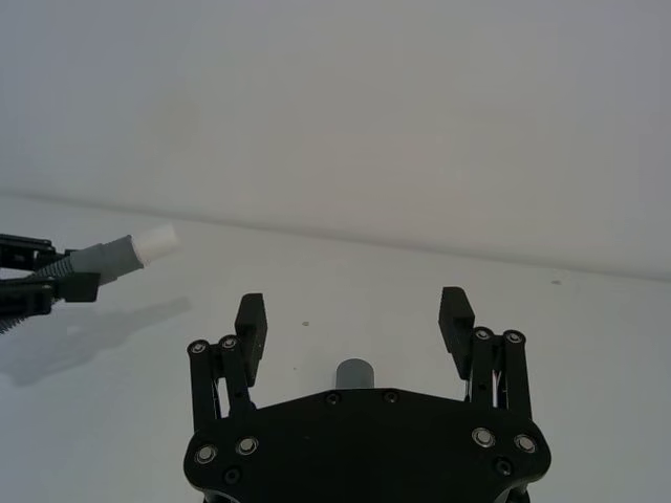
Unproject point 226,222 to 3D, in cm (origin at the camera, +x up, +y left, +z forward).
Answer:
(3.5, 13.3, 49.6)

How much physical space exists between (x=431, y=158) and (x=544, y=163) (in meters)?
0.10

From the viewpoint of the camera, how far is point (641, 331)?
1.170 feet

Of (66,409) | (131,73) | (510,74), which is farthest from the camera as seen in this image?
(131,73)

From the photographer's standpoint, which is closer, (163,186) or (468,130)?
(468,130)

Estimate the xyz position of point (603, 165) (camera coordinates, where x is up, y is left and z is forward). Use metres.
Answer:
(0.078, -0.241, 0.370)

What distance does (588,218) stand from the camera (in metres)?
0.40

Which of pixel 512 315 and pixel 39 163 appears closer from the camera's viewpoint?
pixel 512 315

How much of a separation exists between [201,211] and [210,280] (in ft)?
0.42

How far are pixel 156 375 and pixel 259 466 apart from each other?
0.24 m

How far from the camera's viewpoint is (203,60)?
0.39 metres

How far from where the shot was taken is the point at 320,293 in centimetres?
38.5

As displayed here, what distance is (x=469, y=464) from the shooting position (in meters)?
0.10

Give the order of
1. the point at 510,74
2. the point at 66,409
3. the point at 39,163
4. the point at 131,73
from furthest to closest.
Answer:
1. the point at 39,163
2. the point at 131,73
3. the point at 510,74
4. the point at 66,409

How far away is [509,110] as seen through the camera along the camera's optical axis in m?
0.36

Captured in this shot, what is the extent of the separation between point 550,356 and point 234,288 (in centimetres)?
27.9

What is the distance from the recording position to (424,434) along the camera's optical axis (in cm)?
10.2

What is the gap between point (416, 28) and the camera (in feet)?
1.10

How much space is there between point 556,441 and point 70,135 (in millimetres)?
553

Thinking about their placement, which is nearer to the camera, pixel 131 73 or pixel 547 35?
pixel 547 35

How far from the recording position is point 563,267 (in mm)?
437

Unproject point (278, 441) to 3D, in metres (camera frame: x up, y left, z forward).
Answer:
(-0.048, 0.015, 0.103)

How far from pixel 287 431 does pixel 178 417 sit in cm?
20.1
